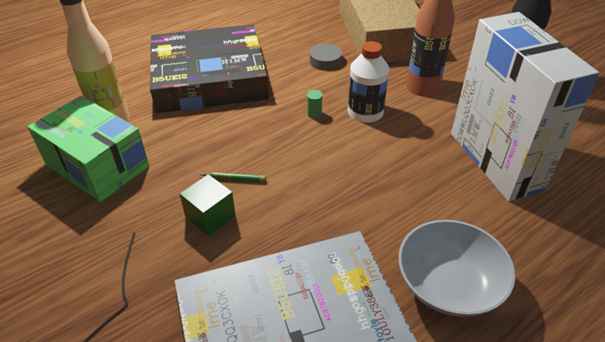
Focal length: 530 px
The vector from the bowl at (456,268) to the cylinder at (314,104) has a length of thirty-five centimetres.
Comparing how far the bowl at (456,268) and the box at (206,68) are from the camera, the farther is the box.
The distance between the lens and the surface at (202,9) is one hundred sixteen centimetres.
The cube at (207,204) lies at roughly sixty-eight centimetres from the camera.
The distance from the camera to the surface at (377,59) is eighty-one centimetres.
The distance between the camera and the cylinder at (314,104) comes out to eighty-six centimetres.
